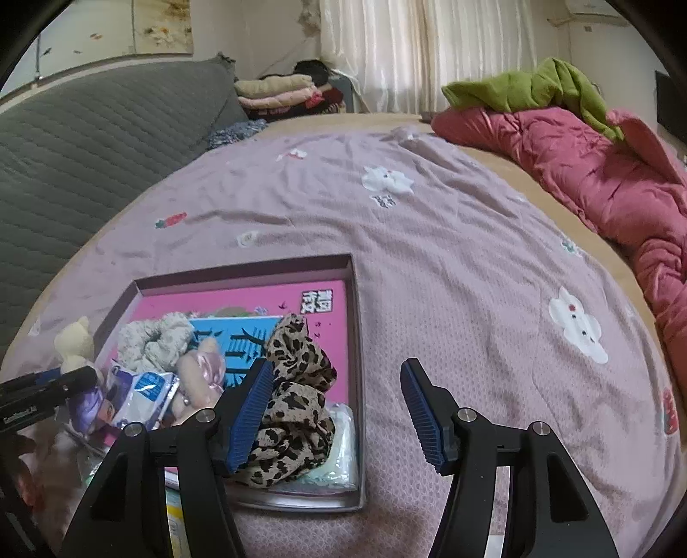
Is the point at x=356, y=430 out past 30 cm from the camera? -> nope
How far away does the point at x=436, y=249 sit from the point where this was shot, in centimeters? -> The camera is 29.0 cm from the point at x=436, y=249.
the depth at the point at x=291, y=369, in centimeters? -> 13.8 cm or so.
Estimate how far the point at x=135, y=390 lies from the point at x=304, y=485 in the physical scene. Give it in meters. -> Estimated: 0.137 m.
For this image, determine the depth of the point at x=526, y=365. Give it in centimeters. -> About 17.6 cm from the camera.
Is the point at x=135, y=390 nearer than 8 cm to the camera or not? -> nope
